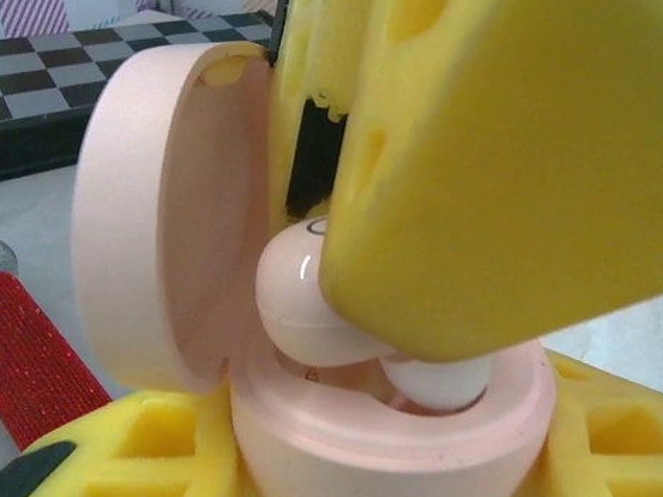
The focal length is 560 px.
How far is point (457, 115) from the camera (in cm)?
3.3
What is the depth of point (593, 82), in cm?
3.0
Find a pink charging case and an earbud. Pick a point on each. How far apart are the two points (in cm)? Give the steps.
Pink charging case: at (137, 283), depth ≈ 4.8 cm
Earbud: at (303, 328), depth ≈ 5.0 cm
Gap across the image ≈ 1.5 cm
Depth gap = 5.0 - 4.8 = 0.2 cm
Distance = √(gap across the image² + depth gap²) = √(1.5² + 0.2²) = 1.5 cm
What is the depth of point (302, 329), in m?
0.05
